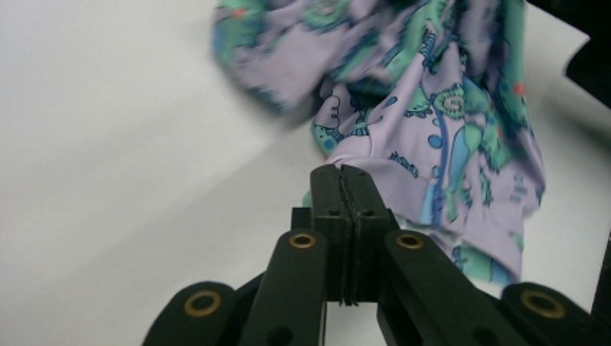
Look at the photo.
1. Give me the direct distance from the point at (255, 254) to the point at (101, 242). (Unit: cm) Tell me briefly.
roughly 7.6 centimetres
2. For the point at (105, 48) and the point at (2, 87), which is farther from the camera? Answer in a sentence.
The more distant is the point at (105, 48).
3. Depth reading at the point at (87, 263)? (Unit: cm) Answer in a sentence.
I'd estimate 14.7 centimetres.
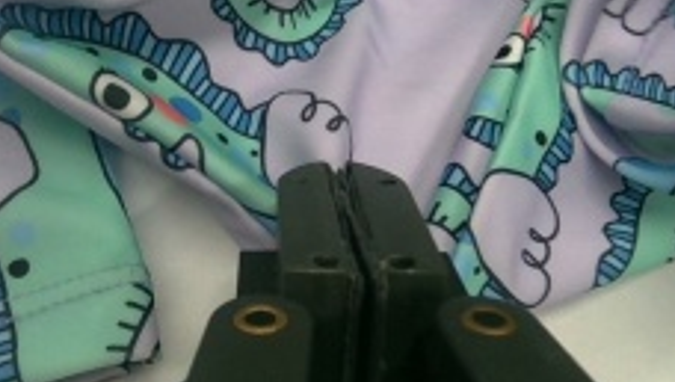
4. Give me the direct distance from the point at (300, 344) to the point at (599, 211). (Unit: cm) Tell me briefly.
roughly 8.3 centimetres
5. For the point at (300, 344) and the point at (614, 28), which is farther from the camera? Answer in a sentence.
The more distant is the point at (614, 28).
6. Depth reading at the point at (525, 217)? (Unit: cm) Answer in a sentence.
I'd estimate 12.2 centimetres.
